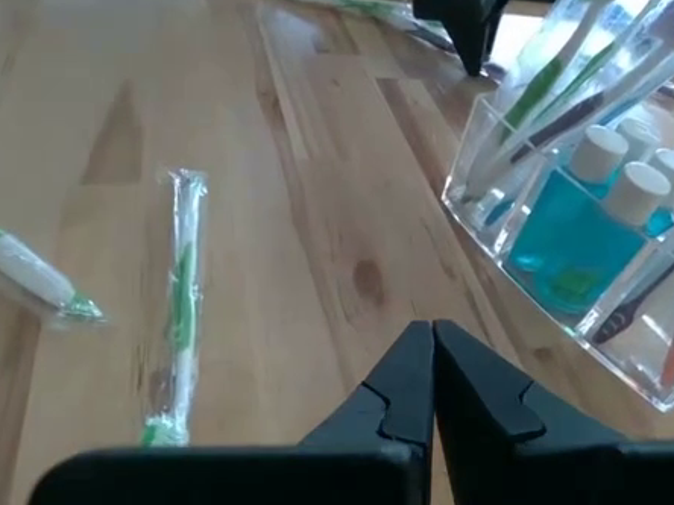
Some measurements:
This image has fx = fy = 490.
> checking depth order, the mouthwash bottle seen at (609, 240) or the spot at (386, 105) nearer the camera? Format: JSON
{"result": "mouthwash bottle seen at (609, 240)"}
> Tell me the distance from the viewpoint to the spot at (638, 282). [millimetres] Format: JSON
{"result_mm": 225}
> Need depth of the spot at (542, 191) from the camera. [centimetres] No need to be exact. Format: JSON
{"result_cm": 25}
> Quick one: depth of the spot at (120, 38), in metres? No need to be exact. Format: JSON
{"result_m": 0.41}
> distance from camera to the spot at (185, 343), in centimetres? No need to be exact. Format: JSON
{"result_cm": 23}
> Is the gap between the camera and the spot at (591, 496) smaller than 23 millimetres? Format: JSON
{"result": false}
